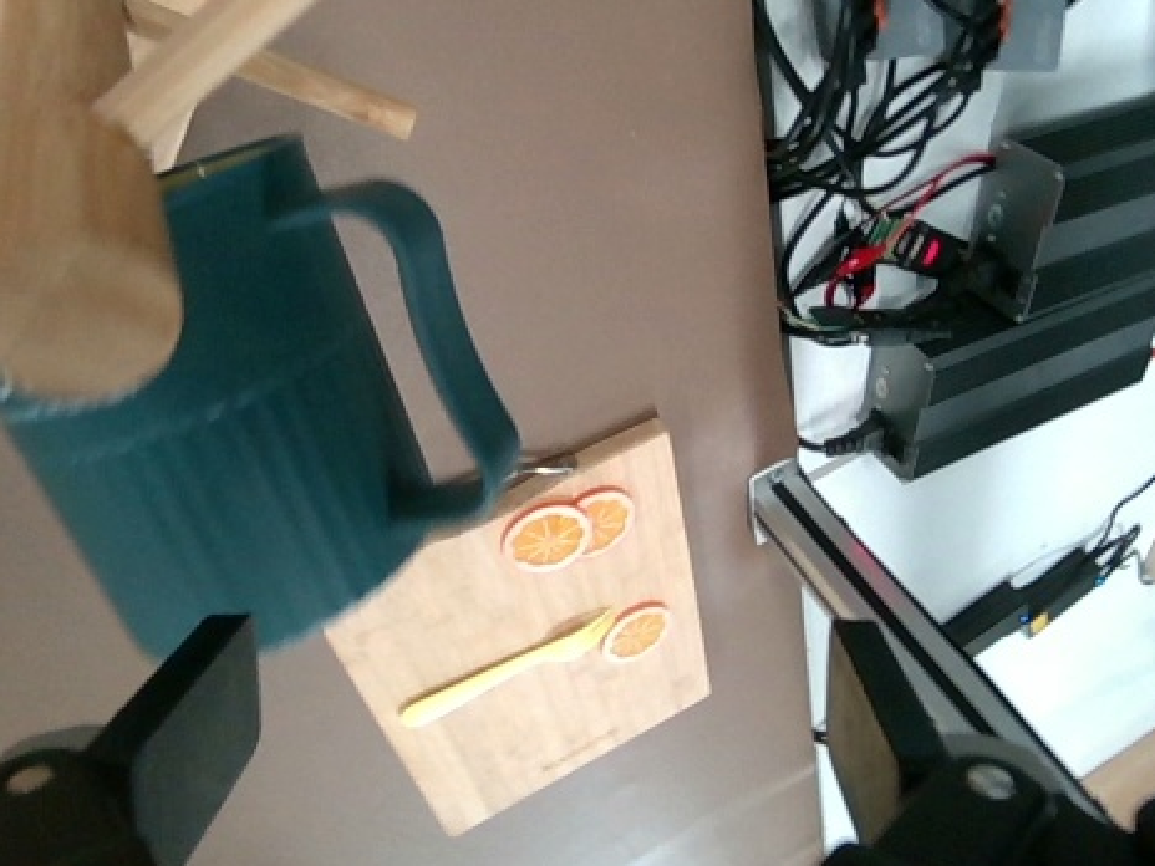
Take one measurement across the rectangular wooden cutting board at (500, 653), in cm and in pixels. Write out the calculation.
Real size ≈ 23.5 cm
Endpoints: (379, 722), (685, 550)
Apparent size = √((685 - 379)² + (722 - 550)²) = 351 px
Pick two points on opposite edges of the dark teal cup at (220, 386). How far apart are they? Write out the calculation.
Real size ≈ 9.2 cm
Endpoints: (45, 491), (445, 252)
Apparent size = √((445 - 45)² + (491 - 252)²) = 466 px
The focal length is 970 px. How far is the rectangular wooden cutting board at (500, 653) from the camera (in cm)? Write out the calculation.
Depth = focal length × real size / apparent size = 970 × 23.5 / 351 = 64.9 cm
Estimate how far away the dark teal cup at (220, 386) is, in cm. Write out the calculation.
Depth = focal length × real size / apparent size = 970 × 9.2 / 466 = 19.2 cm
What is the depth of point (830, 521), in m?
0.671
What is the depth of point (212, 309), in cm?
18.1
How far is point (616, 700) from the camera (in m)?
0.751
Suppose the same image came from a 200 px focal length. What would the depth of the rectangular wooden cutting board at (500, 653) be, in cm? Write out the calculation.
Depth = focal length × real size / apparent size = 200 × 23.5 / 351 = 13.4 cm
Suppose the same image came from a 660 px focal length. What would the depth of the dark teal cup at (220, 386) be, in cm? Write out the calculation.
Depth = focal length × real size / apparent size = 660 × 9.2 / 466 = 13.0 cm
